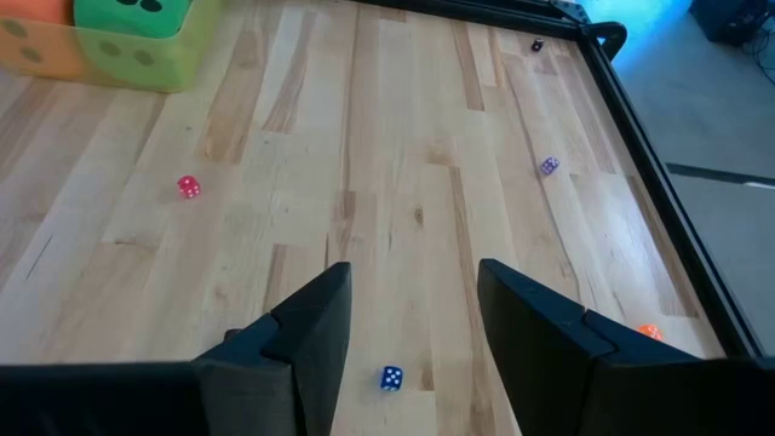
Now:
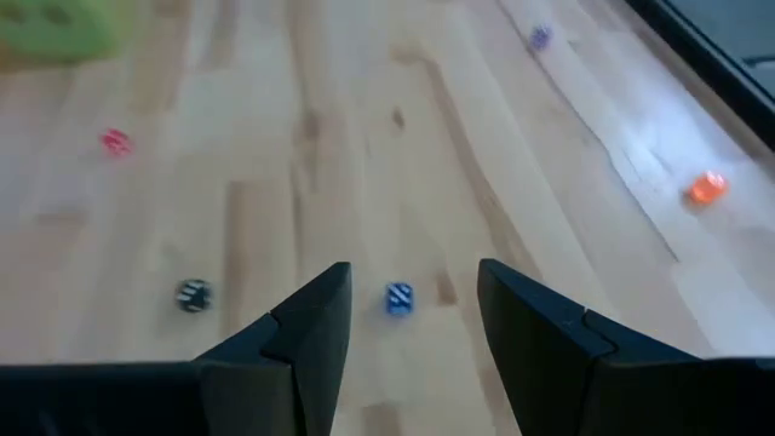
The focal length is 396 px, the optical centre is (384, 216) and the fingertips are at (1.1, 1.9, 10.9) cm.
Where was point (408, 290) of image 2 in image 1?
[399, 373]
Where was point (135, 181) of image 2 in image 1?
[200, 227]
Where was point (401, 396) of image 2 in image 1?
out of view
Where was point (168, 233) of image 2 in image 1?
[221, 280]
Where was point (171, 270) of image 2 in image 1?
[219, 315]
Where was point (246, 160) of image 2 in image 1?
[292, 226]
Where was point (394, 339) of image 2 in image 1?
[380, 410]
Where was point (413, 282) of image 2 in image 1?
[404, 367]
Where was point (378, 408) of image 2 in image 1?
out of view
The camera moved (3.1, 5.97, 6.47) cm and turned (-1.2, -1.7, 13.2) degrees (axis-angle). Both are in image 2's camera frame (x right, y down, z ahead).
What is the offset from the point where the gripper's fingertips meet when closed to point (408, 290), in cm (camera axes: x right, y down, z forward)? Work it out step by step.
In image 1: (399, 373)
Lens distortion: small
Corrected for the turn = (399, 373) rotated by (1.2, 1.7, -13.2) degrees = (445, 355)
Parallax in y = 355 − 290 = 65 px
Pixels from centre = 355 − 216 = 139 px
Depth = (focal length × move down − pixels from centre × move ahead) ÷ parallax = (396 × 5.97 − 139 × 6.47) ÷ 65 = (2364.12 − 899.33) ÷ 65 = 1464.79 ÷ 65 = 22.5 cm
Right of the camera = (x − centre x) × depth ÷ focal length = (408 − 384) × 22.5 ÷ 396 = 1.4 cm
Down from the camera = (y − centre y) × depth ÷ focal length = (290 − 216) × 22.5 ÷ 396 = 4.2 cm
Offset = (right, down, depth) − fingertips = (1.4, 4.2, 22.5) − (1.1, 1.9, 10.9) = (0.3, 2.3, 11.6) cm
Between the fingers? no
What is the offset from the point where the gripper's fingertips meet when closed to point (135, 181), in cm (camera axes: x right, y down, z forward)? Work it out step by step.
In image 1: (200, 227)
Lens distortion: small
Corrected for the turn = (200, 227) rotated by (1.2, 1.7, -13.2) degrees = (221, 258)
Parallax in x = 221 − 135 = 86 px
Pixels from centre = 221 − 384 = -163 px
Depth = (focal length × move right − pixels from centre × move ahead) ÷ parallax = (396 × 3.1 − (-163) × 6.47) ÷ 86 = (1227.6 − (-1054.61)) ÷ 86 = 2282.21 ÷ 86 = 26.5 cm
Right of the camera ≈ -16.9 cm
Down from the camera ≈ -2.4 cm
Offset = (right, down, depth) − fingertips = (-16.9, -2.4, 26.5) − (1.1, 1.9, 10.9) = (-18.0, -4.3, 15.6) cm
Between the fingers? no
